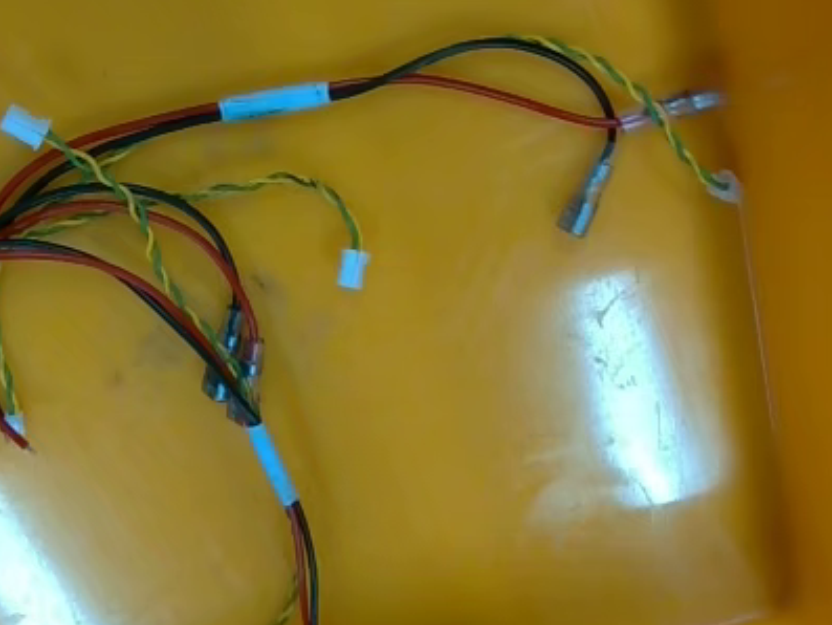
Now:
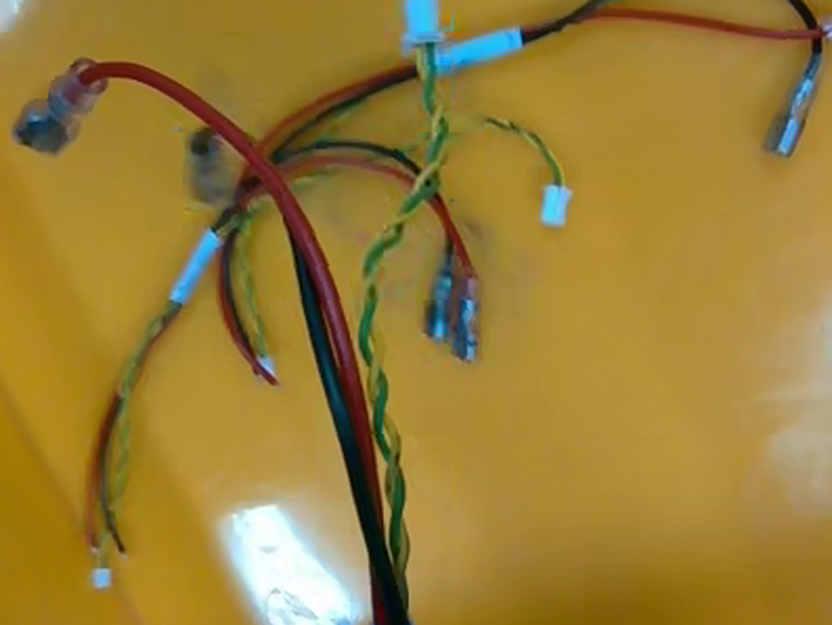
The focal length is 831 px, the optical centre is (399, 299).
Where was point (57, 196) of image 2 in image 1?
out of view
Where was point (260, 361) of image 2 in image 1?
[8, 419]
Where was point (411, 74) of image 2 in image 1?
[205, 119]
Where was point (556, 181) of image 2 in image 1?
[354, 243]
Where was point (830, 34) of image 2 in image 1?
[626, 126]
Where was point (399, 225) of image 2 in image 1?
[178, 279]
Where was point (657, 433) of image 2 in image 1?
[438, 489]
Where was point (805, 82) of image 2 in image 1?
[600, 168]
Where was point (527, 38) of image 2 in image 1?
[335, 94]
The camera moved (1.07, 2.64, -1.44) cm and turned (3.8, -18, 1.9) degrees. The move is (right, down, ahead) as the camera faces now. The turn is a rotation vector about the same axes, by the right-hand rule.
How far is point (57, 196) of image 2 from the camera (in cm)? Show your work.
Same point in image 1: out of view, so can't triangulate
Depth ≈ 22.6 cm
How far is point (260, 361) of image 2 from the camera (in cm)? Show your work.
Same point in image 1: (8, 419)
Lens distortion: small
Corrected for the turn = (8, 419) rotated by (-3.8, 18, -1.9) degrees = (296, 471)
Shift in y = 471 − 361 = 110 px
Pixels from centre = 471 − 299 = 172 px
Depth = (focal length × move down − pixels from centre × move ahead) / shift = (831 × 2.64 − 172 × (-1.44)) / 110 = (2193.84 − (-247.68)) / 110 = 2441.52 / 110 = 22.2 cm
